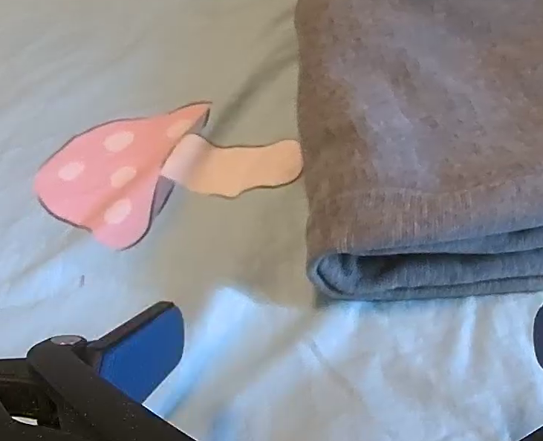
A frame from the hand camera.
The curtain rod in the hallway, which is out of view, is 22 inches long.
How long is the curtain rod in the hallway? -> The curtain rod in the hallway is 22 inches long.
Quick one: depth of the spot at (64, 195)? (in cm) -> 28.2
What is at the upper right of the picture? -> It is a folded piece of grey fabric, possibly a garment.
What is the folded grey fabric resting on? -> A pale blue sheet
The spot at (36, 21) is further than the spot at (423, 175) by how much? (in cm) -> 20.1
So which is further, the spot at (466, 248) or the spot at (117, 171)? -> spot at (117, 171)
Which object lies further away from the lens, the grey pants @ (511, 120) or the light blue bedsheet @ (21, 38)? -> light blue bedsheet
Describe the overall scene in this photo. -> A folded grey cloth item lies on a pale blue sheet printed with a pink, white-spotted mushroom. Black gripper parts with blue pads reach in from the bottom corners.
